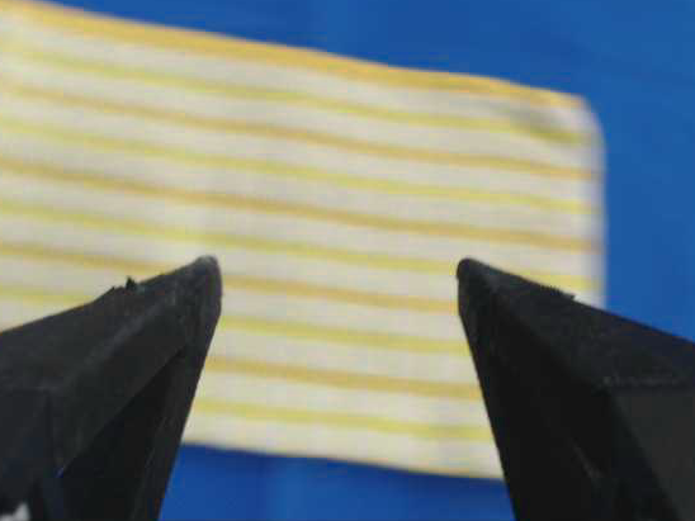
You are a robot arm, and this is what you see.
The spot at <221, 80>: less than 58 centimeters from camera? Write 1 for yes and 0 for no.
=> 1
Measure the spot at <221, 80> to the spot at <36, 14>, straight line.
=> About 6.6 centimeters
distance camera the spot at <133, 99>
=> About 26.7 centimeters
